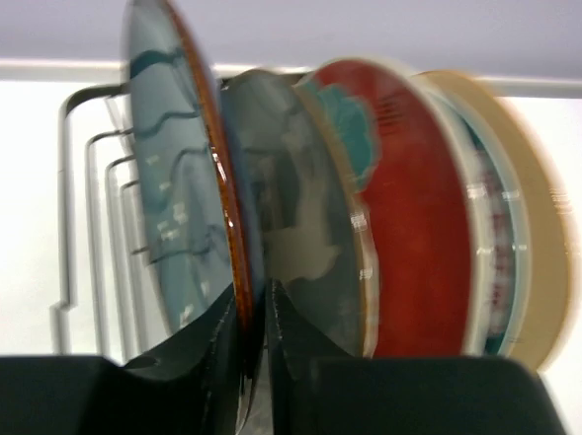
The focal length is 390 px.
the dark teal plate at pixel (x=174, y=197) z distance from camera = 21.1 centimeters.
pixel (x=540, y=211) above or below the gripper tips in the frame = Above.
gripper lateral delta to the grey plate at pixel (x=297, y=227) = Right 1.7 centimeters.
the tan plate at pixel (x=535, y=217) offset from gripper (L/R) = Right 11.8 centimeters.
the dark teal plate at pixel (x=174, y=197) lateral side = Left.
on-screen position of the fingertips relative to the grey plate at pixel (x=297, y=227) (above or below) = Below.
